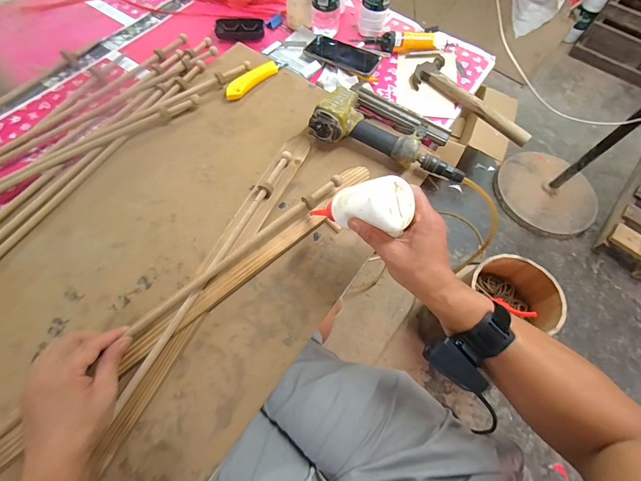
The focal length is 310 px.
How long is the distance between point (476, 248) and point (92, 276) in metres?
1.163

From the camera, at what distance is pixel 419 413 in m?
0.432

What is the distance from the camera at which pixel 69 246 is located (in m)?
0.478

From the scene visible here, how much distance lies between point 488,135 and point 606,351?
2.652 feet

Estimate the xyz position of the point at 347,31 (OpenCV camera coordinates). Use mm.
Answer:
(63, -498, 737)

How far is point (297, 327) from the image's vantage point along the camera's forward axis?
45.3 centimetres

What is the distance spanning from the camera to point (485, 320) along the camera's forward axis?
0.344 m

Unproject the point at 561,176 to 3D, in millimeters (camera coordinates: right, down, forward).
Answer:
(886, -235, 1157)

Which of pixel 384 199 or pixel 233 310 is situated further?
pixel 233 310

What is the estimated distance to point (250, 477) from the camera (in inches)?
16.34

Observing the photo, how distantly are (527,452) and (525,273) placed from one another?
0.553m

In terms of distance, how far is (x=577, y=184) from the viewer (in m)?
1.209

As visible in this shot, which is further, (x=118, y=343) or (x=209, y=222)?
(x=209, y=222)

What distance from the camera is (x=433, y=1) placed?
5.160ft

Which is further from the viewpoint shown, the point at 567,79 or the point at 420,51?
the point at 567,79

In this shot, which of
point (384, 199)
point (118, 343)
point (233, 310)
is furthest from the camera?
point (233, 310)

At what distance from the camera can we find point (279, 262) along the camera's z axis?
0.488m

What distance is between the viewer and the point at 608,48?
4.789 feet

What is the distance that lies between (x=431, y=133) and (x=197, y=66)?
1.566 ft

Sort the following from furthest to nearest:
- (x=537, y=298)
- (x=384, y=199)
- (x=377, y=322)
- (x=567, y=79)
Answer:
(x=567, y=79) → (x=377, y=322) → (x=537, y=298) → (x=384, y=199)

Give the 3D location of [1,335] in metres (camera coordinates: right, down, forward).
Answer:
(-0.437, 0.129, 0.430)

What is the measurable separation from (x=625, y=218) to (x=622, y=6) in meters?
0.989

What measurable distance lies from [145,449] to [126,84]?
633mm
